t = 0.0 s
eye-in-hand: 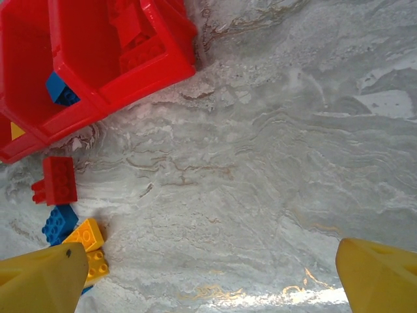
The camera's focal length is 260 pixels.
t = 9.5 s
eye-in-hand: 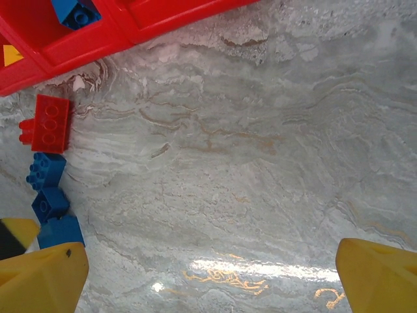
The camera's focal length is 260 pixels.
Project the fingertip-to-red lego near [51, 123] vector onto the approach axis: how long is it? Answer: ~21 cm
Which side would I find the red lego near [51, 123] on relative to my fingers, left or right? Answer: Left
